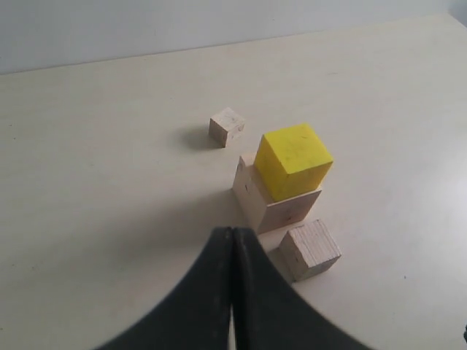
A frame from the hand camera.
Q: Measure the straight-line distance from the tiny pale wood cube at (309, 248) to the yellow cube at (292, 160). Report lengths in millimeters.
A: 108 mm
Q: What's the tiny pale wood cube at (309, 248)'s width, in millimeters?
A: 65 mm
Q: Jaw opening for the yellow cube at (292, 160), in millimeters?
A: 81 mm
